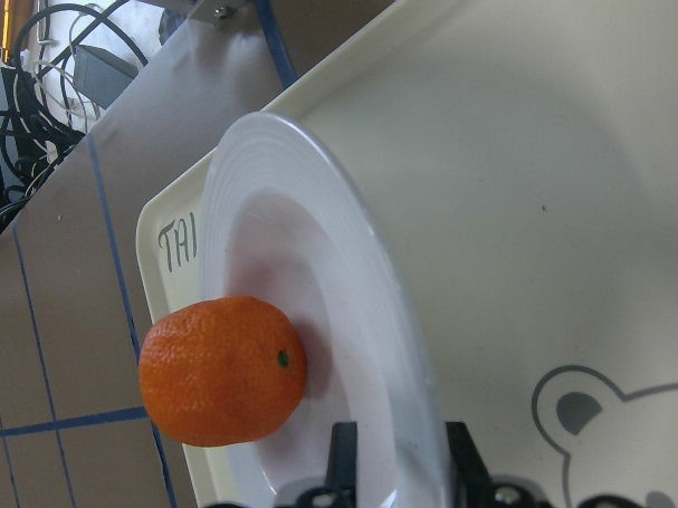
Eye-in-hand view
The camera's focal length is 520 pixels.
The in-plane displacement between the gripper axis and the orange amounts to 7 centimetres left and 1 centimetre up.
